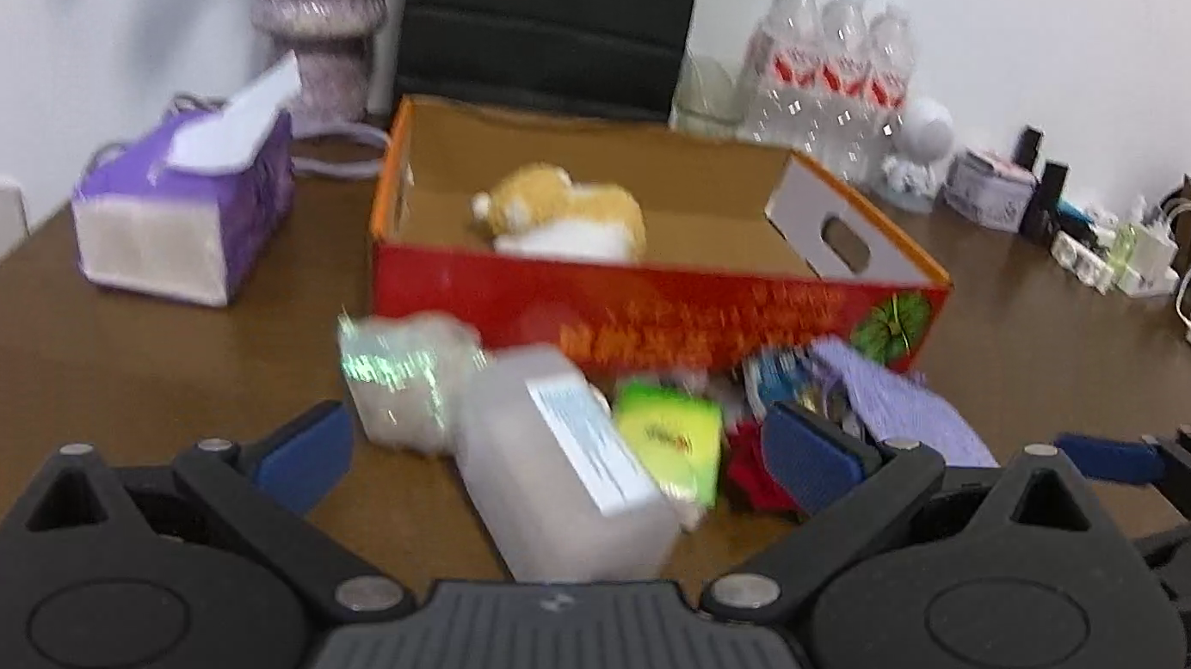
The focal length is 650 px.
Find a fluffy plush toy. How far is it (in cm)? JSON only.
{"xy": [537, 211], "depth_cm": 38.3}
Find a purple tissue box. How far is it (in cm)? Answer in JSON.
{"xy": [155, 227], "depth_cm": 28.5}
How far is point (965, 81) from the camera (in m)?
0.685
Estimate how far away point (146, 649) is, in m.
0.042
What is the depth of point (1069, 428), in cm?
33.0
